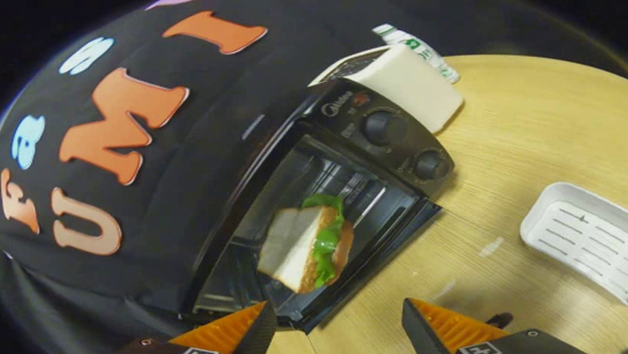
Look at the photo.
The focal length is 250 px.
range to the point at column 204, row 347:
7.5cm
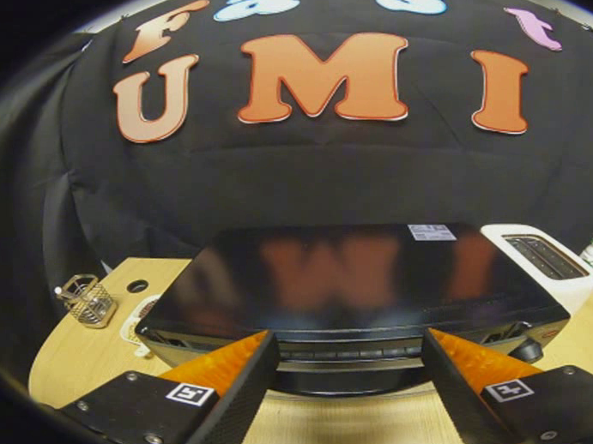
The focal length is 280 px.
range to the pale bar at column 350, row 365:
16.6cm
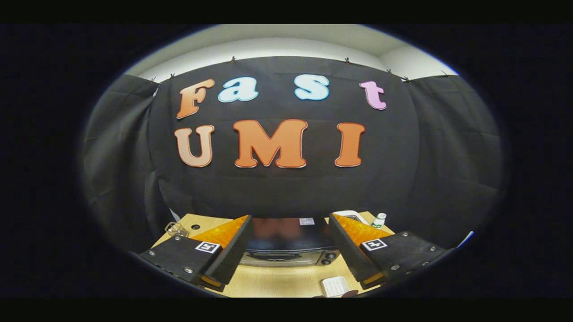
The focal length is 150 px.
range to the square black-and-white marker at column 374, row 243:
7.1cm
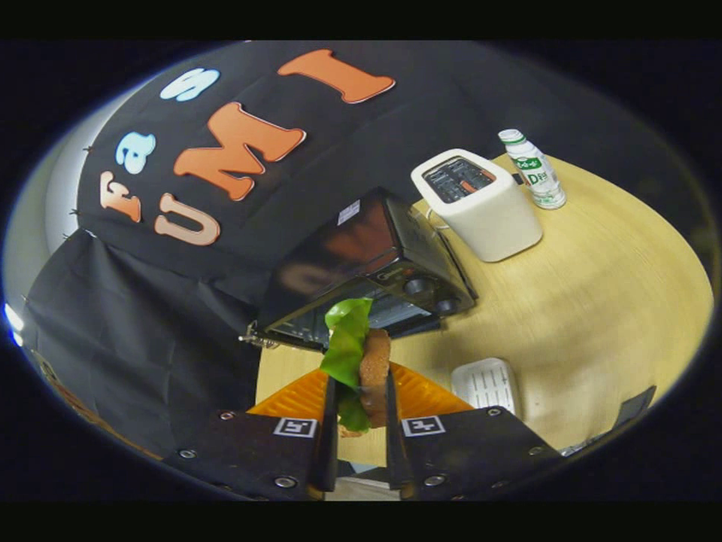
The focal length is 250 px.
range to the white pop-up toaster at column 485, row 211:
28.3cm
